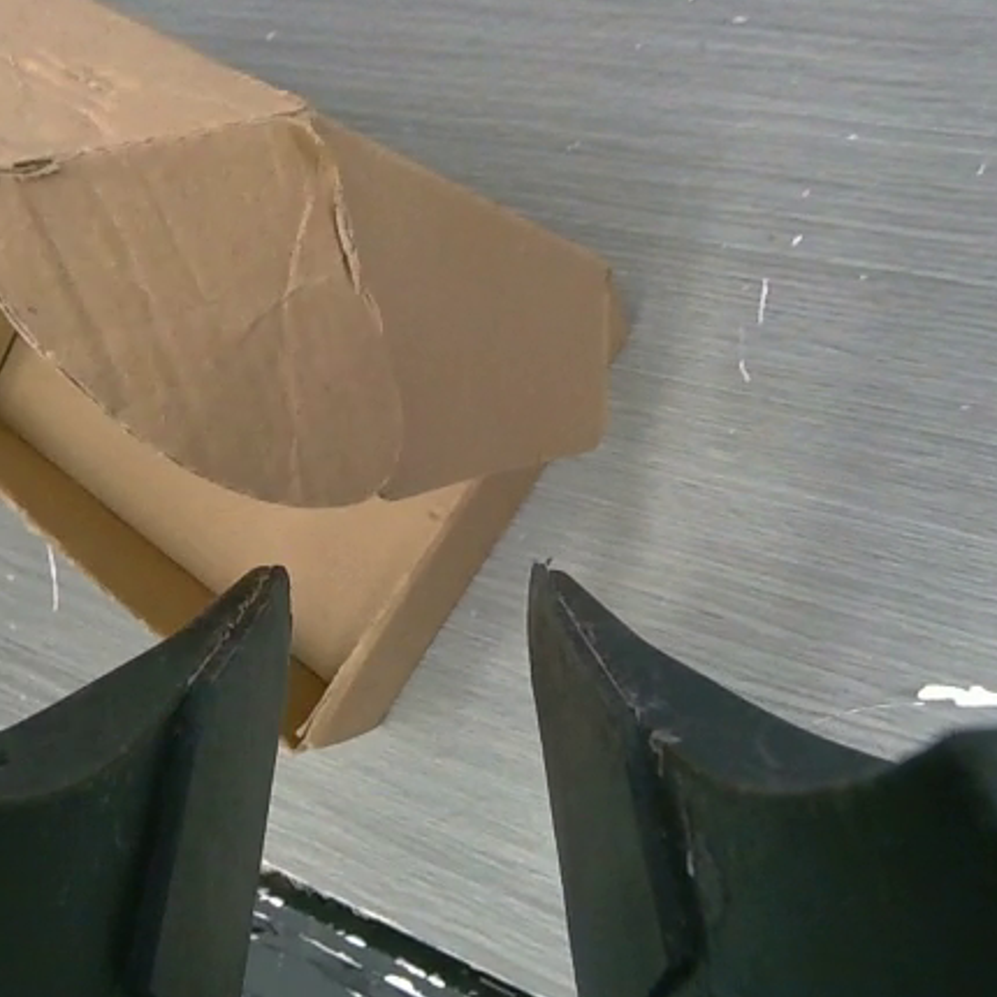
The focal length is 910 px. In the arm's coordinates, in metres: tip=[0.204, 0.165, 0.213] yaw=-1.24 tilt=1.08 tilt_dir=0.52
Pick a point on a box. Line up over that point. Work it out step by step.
Box: pixel (212, 332)
Spot straight below the gripper: (589, 608)
Offset right in the picture ≈ -0.017 m
Offset up in the picture ≈ 0.034 m
Picture right, in the arm's axes = (cos(yaw), sin(yaw)) = (cos(-1.24), sin(-1.24)) = (0.325, -0.946)
Picture up, in the arm's axes = (-sin(yaw), cos(yaw)) = (0.946, 0.325)
Move = offset right × picture right + offset up × picture up = -0.017 × (0.325, -0.946) + 0.034 × (0.946, 0.325) = (0.027, 0.027) m
New position = tip + move = (0.204, 0.165) + (0.027, 0.027) = (0.231, 0.192) m
Length of the move = √(0.027² + 0.027²) = 0.038 m
Already lined up (within 0.02 m)? 0.038 ≥ 0.02, so no
